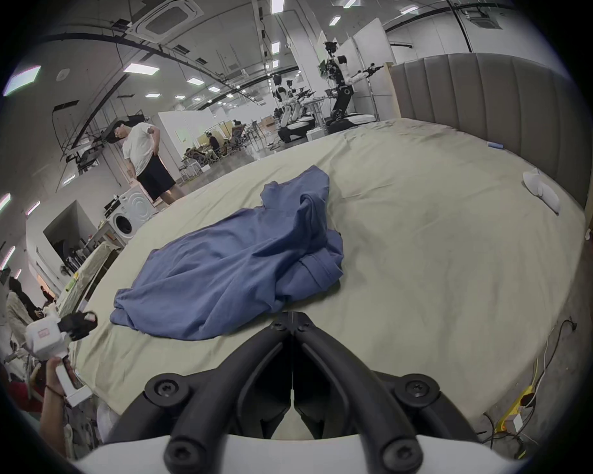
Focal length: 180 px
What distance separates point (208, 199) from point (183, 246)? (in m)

Approximately 0.344 m.

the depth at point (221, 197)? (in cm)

Somewhere near 64.4 cm.

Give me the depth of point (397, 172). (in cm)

Looks like 36.1 cm.

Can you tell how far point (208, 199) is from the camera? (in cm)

70.1 cm.

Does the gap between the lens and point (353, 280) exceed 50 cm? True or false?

False

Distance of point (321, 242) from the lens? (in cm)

Its depth is about 23.4 cm.

